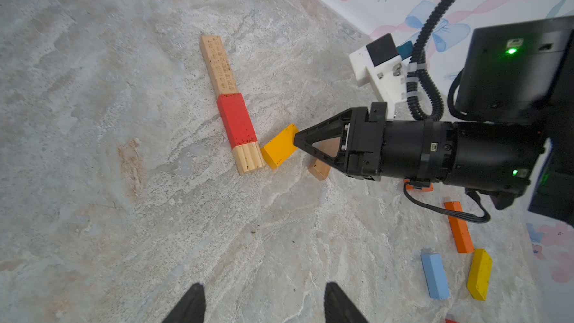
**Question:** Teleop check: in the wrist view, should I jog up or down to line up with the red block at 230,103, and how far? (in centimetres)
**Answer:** 3.7 cm up

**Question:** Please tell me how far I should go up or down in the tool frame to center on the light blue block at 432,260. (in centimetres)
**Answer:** 18.8 cm down

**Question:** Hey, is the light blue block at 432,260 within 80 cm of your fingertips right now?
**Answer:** yes

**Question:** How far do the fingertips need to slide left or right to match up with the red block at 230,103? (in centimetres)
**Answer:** 4.1 cm left

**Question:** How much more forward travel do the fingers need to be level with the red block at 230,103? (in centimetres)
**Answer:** 19.2 cm

